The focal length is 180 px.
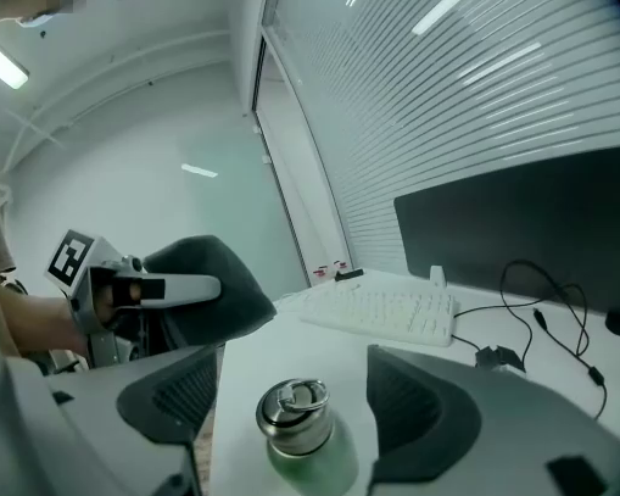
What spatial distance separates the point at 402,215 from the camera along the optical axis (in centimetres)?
50.7

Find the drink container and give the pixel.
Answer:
[305, 438]

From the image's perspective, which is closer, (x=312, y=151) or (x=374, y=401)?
(x=374, y=401)

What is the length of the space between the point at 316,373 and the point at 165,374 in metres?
0.303

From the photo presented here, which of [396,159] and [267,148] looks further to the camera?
[267,148]

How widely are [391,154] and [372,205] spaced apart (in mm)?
201

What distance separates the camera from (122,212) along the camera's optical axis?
132.8cm

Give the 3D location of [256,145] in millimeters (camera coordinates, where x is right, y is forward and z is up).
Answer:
(-510, 1669, 1032)

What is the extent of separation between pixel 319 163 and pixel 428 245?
0.646 m

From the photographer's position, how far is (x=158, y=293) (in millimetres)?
123

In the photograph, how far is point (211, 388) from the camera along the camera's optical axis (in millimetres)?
68

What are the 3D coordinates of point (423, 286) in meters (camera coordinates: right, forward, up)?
(0.315, 0.472, -0.103)

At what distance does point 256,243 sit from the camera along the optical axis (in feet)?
5.690

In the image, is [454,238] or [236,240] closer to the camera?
[454,238]

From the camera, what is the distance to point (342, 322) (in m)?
0.398

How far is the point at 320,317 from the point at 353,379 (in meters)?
0.205

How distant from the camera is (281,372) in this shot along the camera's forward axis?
0.303 m

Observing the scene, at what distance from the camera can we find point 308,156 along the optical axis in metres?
1.896
